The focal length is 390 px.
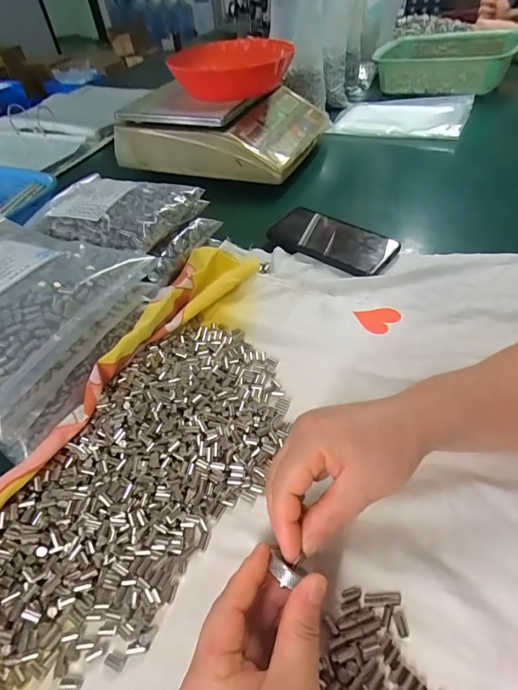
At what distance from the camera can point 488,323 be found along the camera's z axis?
1.269 feet

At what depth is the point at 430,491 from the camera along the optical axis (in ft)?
0.918

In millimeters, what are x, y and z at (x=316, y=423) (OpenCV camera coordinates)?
(35, 47, 232)

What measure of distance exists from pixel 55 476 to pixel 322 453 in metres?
0.206

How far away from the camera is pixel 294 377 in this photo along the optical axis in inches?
14.31

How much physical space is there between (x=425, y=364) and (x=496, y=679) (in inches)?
8.93

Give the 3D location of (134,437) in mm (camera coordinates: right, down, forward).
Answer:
(-100, 74, 310)

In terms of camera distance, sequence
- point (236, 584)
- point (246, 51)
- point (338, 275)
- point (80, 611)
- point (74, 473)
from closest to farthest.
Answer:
point (236, 584), point (80, 611), point (74, 473), point (338, 275), point (246, 51)

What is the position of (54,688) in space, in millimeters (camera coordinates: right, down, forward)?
(-119, 200, 226)

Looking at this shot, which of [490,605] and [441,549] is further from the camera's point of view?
[441,549]

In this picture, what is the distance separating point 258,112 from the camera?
0.641 metres

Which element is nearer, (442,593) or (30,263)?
(442,593)

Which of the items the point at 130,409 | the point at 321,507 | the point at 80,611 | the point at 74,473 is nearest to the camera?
the point at 321,507

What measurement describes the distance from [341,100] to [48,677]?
1023mm

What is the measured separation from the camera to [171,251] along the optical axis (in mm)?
439

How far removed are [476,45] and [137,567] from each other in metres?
1.088

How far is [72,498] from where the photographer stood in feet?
0.945

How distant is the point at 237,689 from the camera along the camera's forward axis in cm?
16.9

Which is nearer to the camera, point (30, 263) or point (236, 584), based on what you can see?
point (236, 584)

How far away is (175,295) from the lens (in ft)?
1.318

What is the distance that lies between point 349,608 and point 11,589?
0.219 m

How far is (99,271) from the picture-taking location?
1.141 feet

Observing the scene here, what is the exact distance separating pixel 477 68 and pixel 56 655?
108.8 cm
